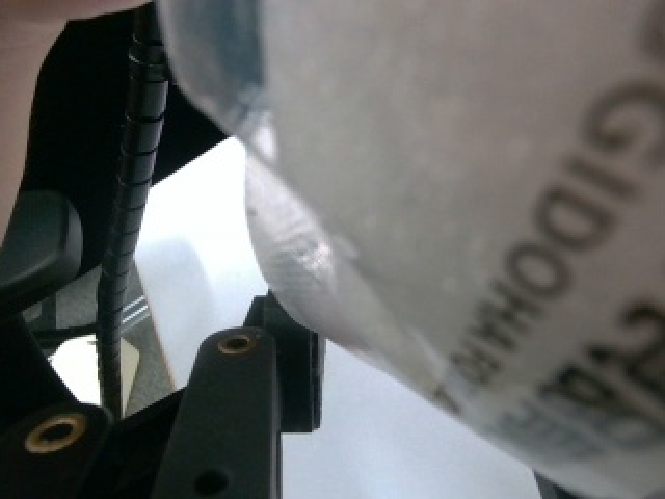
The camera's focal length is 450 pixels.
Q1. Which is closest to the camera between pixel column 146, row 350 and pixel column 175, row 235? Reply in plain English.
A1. Going with pixel column 175, row 235.

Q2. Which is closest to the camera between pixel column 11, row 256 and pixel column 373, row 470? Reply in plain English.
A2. Going with pixel column 373, row 470.

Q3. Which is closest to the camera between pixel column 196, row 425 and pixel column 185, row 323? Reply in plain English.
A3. Going with pixel column 196, row 425.

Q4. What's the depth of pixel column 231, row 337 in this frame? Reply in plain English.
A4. I'd estimate 8.3 cm.

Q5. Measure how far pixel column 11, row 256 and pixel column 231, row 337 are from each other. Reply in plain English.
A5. Approximately 21.3 cm.

